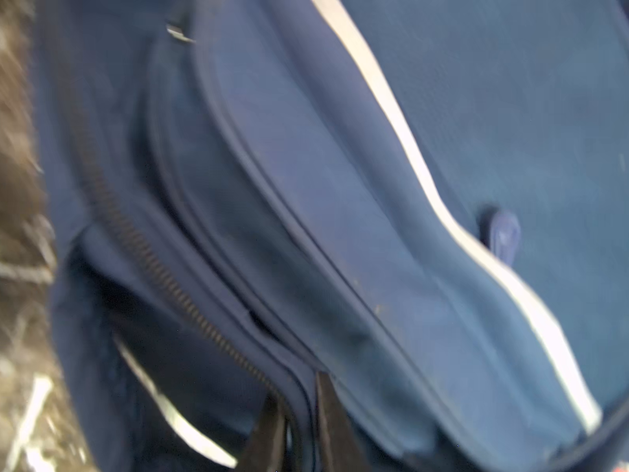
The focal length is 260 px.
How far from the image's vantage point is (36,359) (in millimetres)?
113

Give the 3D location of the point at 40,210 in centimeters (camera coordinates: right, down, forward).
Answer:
(-12.7, -1.1, 11.5)

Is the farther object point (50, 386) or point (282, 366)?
point (50, 386)

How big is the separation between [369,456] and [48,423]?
0.494 ft

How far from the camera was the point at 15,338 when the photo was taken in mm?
111

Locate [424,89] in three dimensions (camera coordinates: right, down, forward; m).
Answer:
(0.044, -0.055, 0.108)

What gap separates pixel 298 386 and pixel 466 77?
0.430 feet

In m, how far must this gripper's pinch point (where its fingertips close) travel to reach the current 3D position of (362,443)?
0.06

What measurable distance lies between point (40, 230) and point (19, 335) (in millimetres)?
45

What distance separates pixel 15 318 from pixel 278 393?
12.8 centimetres

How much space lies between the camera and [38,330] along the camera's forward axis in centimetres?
11.3

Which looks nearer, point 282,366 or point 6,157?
point 282,366

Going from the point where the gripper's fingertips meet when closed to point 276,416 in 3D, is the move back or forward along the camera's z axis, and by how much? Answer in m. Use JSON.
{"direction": "back", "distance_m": 0.023}

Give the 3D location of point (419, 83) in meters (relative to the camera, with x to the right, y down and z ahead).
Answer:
(0.041, -0.056, 0.108)

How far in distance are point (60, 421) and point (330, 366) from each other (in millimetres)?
127

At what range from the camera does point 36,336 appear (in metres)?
0.11

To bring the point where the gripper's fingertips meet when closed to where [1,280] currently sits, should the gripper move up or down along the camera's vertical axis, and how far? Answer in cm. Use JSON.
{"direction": "up", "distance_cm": 3.2}

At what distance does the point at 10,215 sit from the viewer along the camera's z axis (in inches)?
4.38

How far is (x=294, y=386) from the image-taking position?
85mm

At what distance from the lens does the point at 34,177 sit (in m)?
0.11

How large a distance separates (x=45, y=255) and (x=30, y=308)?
0.02 metres

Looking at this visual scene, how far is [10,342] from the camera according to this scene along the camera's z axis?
0.361 ft

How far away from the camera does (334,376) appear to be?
0.377 ft

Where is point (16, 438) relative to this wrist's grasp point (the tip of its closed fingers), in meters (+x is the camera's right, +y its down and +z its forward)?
(-0.127, 0.034, 0.016)
